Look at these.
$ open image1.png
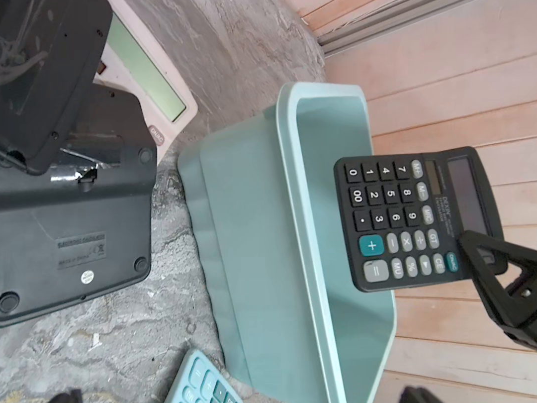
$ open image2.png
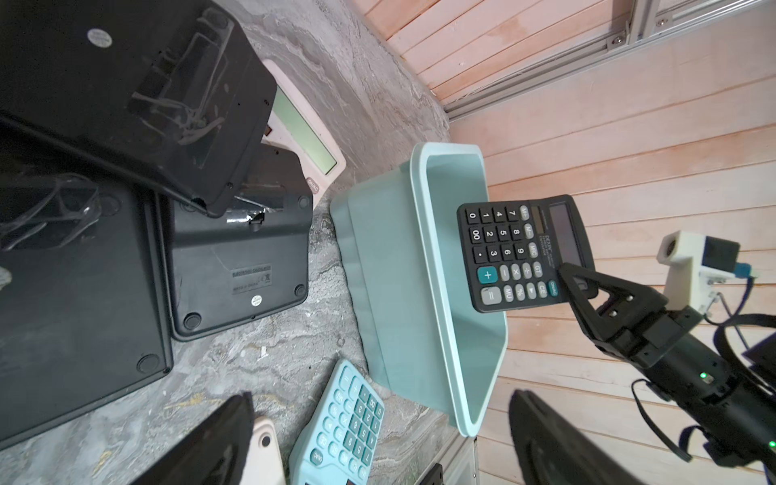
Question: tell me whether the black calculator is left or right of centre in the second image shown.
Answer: right

